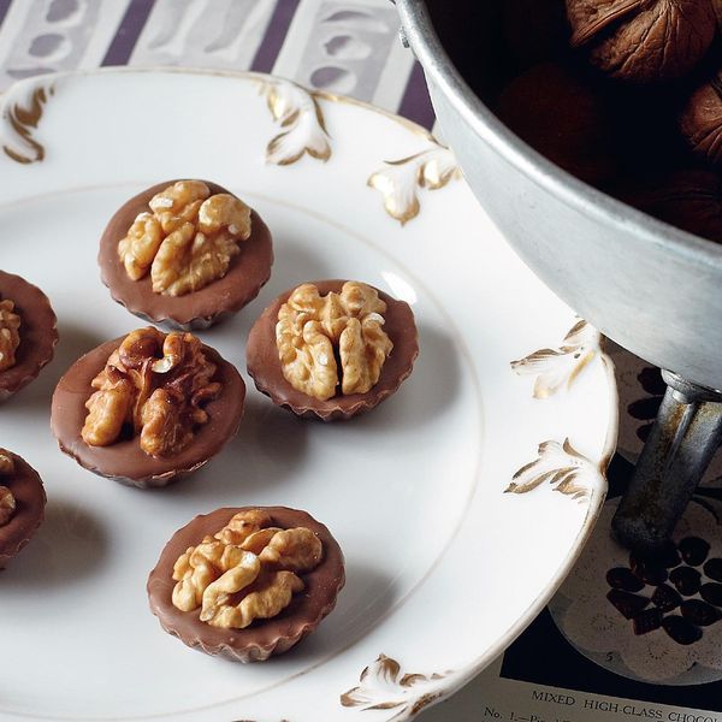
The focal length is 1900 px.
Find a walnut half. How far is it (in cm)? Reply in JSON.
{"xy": [244, 570], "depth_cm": 39.7}
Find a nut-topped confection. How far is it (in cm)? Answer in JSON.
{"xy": [247, 581], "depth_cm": 39.8}
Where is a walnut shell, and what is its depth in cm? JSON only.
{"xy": [562, 120], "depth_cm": 37.8}
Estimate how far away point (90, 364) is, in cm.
44.7
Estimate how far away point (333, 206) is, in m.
0.496
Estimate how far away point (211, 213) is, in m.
0.468
